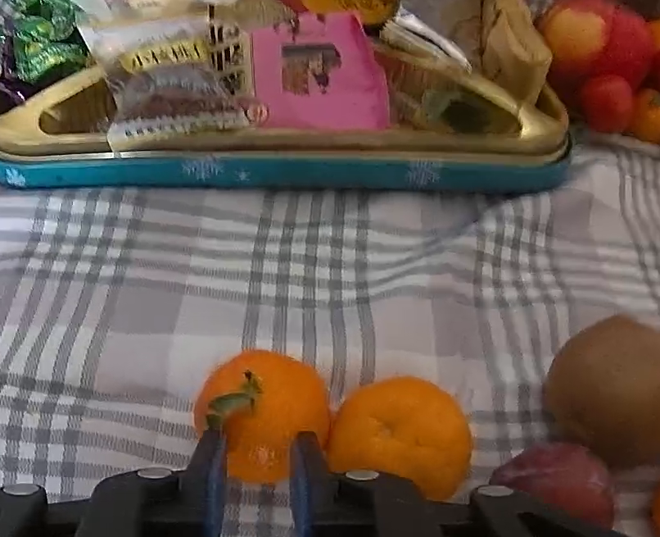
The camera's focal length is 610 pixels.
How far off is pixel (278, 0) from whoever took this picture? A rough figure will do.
around 30 centimetres
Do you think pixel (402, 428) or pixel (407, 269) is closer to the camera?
pixel (402, 428)
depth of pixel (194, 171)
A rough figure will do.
around 26 centimetres
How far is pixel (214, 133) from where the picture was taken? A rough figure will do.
around 26 centimetres
